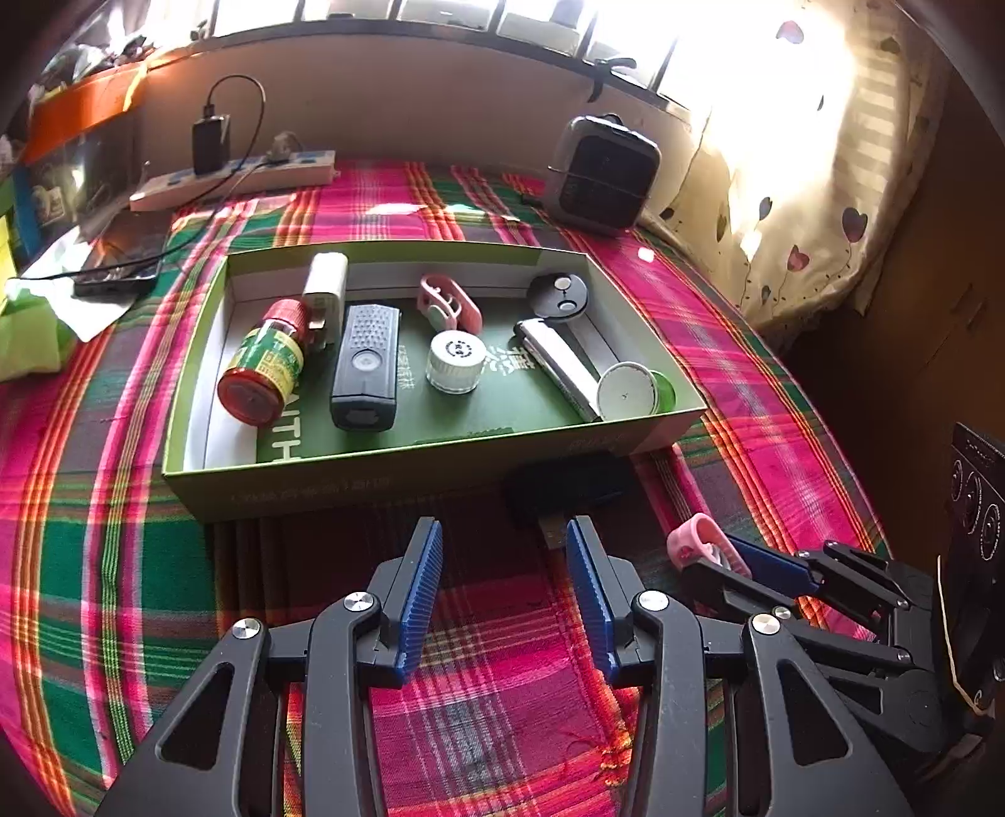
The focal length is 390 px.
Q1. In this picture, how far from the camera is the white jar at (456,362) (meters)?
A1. 0.175m

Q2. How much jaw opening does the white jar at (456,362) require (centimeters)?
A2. 2.7cm

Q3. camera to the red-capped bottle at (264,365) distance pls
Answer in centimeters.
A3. 13.0cm

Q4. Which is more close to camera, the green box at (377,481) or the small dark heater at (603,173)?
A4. the green box

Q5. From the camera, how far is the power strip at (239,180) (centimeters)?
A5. 27.7cm

